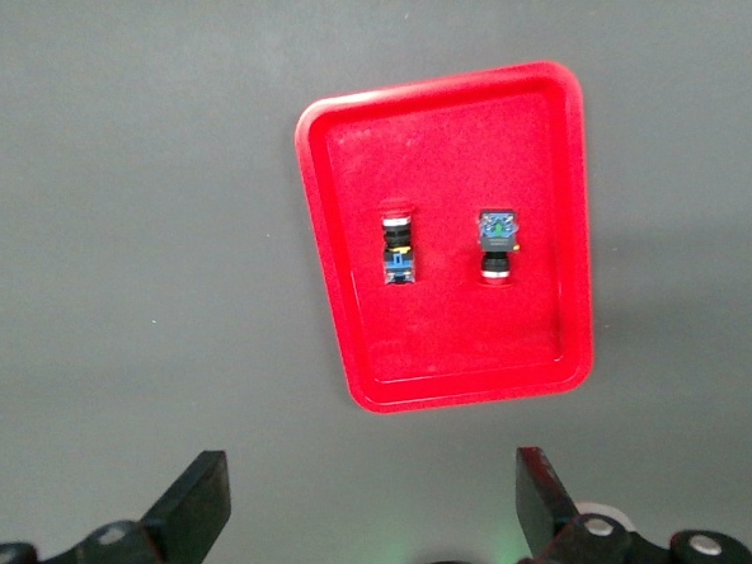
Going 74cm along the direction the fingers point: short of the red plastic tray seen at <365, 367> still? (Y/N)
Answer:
N
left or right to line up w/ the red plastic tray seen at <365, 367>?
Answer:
Left, I think.
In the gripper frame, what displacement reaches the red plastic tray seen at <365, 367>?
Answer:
The gripper should go 3.5cm to the left, 5.3cm down and 38.4cm forward.
